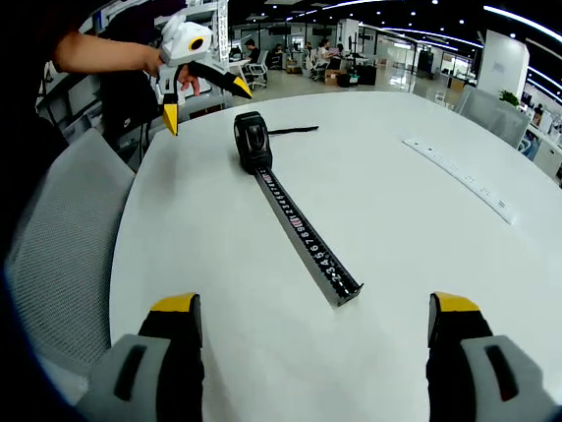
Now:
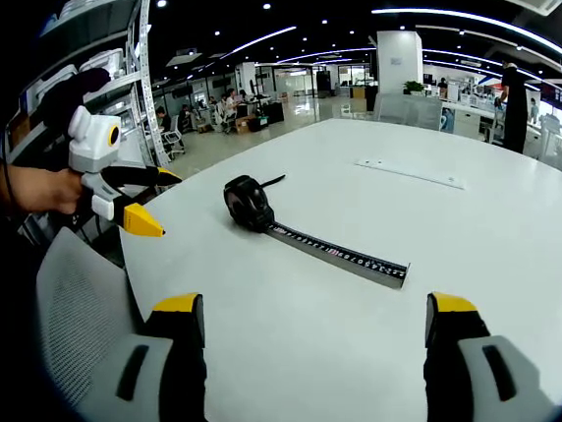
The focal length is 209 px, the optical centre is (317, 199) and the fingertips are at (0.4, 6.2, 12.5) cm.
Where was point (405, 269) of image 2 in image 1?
[356, 287]
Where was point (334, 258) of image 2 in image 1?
[292, 230]
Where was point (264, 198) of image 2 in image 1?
[264, 138]
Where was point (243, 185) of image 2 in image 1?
[246, 120]
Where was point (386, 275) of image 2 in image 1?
[328, 282]
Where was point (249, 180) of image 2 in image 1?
[255, 117]
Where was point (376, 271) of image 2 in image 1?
[322, 269]
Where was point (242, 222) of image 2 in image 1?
[241, 158]
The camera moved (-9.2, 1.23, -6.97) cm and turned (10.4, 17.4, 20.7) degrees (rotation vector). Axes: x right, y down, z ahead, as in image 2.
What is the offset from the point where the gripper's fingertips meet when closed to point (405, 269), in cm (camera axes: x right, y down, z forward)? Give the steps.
Match in image 1: (356, 287)
Lens distortion: too large to triangulate
Depth ≈ 22.9 cm
Right of the camera ≈ 10.8 cm
Down from the camera ≈ 8.5 cm
From the fingertips = (right, down, depth) - fingertips = (10.8, 8.5, 22.9) - (0.4, 6.2, 12.5) = (10.4, 2.3, 10.4) cm
If I closed now, would that point be between the fingertips? no
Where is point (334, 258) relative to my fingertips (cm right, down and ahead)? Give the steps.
Match in image 1: (292, 230)
Lens distortion: small
Corrected for the turn = (292, 230) rotated by (-10.4, -17.4, -20.7) degrees = (244, 294)
Shift in x = 244 - 334 = -90 px
Pixels from centre = 244 - 317 = -73 px
Depth = (focal length × move right - pixels from centre × move ahead) / shift = (209 × (-9.2) - (-73) × (-6.97)) / (-90) = (-1922.8 - 508.81) / (-90) = -2431.61 / (-90) = 27.0 cm
Right of the camera ≈ 2.2 cm
Down from the camera ≈ 7.8 cm
From the fingertips = (right, down, depth) - fingertips = (2.2, 7.8, 27.0) - (0.4, 6.2, 12.5) = (1.8, 1.6, 14.5) cm
If I closed now, would that point be between the fingertips? no
